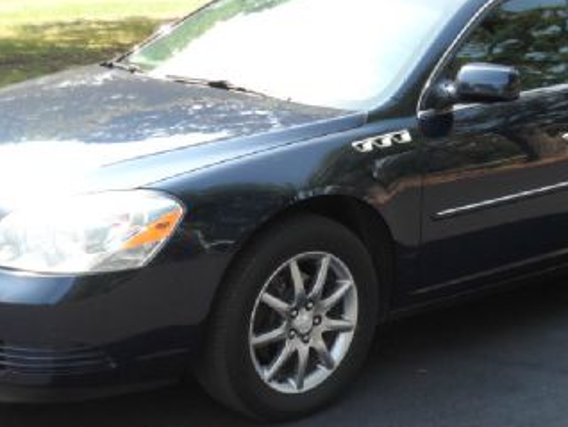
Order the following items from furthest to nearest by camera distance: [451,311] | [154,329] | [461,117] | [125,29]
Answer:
[125,29] → [451,311] → [461,117] → [154,329]

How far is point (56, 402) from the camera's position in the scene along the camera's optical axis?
4342 mm

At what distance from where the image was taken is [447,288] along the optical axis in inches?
202

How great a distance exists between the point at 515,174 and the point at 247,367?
1.54 metres

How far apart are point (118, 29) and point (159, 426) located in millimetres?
19075

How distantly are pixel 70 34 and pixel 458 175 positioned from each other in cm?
1779

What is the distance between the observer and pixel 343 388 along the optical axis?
479 cm

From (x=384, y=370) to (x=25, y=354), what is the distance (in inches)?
66.7

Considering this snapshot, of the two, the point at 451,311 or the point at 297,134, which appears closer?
the point at 297,134

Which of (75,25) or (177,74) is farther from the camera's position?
(75,25)

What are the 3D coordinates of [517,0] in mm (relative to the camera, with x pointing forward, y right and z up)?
(5468, 1017, 928)

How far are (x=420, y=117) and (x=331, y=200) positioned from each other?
539mm

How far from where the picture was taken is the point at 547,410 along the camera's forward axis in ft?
15.7

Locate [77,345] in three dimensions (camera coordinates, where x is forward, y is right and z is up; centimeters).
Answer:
(408, -66, -42)

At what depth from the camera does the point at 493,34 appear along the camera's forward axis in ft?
17.4

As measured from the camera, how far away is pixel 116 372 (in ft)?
13.7

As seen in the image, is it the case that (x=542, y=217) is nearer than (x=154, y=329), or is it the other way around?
(x=154, y=329)

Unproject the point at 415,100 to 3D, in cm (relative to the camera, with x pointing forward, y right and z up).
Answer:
(494, 51, 44)

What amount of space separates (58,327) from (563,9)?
2.87 m

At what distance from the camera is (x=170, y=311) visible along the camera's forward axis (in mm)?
4200

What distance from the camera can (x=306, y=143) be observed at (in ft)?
15.2

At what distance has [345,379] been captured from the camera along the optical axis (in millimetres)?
4775

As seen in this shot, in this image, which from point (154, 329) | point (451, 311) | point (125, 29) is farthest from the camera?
point (125, 29)
